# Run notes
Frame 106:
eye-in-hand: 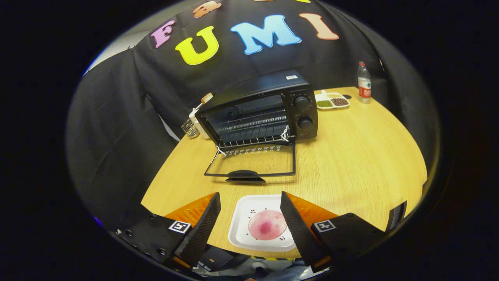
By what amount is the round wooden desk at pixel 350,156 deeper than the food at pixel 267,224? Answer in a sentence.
The additional distance from the camera to the round wooden desk at pixel 350,156, beyond the food at pixel 267,224, is 5.2 cm.
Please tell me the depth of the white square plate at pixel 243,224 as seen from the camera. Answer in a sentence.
Measured from the camera, the white square plate at pixel 243,224 is 22.2 cm away.
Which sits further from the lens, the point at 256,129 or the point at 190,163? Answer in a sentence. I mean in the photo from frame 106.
For the point at 190,163 versus the point at 256,129, the deeper object is the point at 190,163.
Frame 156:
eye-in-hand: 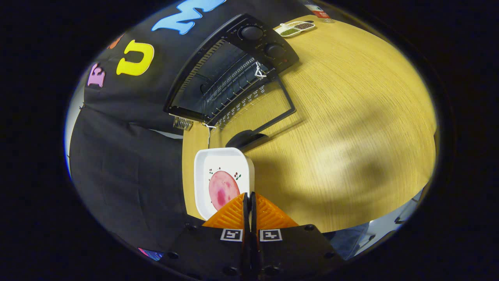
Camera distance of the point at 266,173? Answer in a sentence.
As far as I can tell, the point at 266,173 is 24.4 cm from the camera.
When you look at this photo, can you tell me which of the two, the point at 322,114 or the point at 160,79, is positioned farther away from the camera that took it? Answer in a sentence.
Checking the point at 322,114 against the point at 160,79, the farther from the camera turns out to be the point at 160,79.
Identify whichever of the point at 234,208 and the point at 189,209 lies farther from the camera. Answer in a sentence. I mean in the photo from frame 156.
Between the point at 189,209 and the point at 234,208, the one that lies farther from the camera is the point at 189,209.
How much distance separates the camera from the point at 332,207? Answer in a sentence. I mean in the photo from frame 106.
The camera's distance to the point at 332,207 comes out to 19.1 cm.
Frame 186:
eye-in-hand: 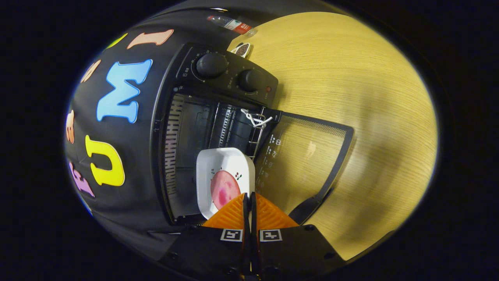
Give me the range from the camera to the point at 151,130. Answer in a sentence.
The estimated depth of the point at 151,130 from the camera is 10.6 cm.
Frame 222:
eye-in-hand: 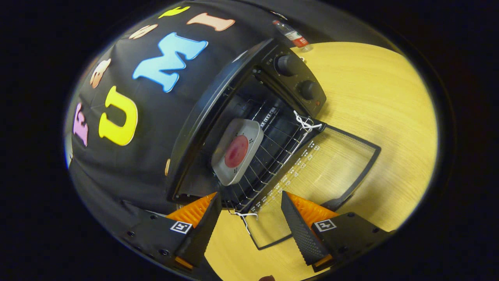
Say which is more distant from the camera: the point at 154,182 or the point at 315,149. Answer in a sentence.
In terms of distance to the camera, between the point at 154,182 and the point at 315,149 the larger belongs to the point at 154,182.
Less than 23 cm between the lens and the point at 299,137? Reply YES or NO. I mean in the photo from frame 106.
NO
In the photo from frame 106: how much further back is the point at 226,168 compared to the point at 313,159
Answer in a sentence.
Along the viewing axis, the point at 226,168 lies beyond the point at 313,159 by 9.0 cm.
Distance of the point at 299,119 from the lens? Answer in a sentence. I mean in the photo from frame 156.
Looking through the camera, the point at 299,119 is about 21.0 cm away.
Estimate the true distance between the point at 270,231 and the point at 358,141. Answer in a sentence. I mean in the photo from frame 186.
The point at 358,141 lies at a distance from the point at 270,231 of about 15.1 cm.
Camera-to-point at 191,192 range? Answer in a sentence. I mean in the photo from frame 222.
Relative to the camera, the point at 191,192 sits at a depth of 19.5 cm.
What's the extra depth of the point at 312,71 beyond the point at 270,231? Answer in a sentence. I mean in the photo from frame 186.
Depth-wise, the point at 312,71 exceeds the point at 270,231 by 10.0 cm.
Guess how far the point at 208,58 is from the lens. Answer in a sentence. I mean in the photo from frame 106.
The camera's distance to the point at 208,58 comes out to 58.4 cm.
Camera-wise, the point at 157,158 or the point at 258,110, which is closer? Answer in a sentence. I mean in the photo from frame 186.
Looking at the point at 157,158 and the point at 258,110, what sits nearer the lens is the point at 157,158.
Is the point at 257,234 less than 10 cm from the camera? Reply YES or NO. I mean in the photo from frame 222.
NO
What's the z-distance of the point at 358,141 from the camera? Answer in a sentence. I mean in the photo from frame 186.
The distance between the lens and the point at 358,141 is 11.9 cm.
